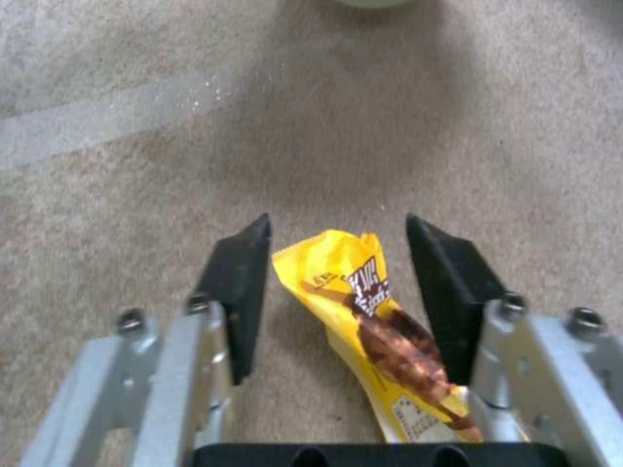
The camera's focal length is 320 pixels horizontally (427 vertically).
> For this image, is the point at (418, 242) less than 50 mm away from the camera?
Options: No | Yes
No
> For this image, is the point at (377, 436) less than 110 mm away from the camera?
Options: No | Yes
No
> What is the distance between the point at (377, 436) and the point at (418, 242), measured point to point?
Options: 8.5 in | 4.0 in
4.0 in
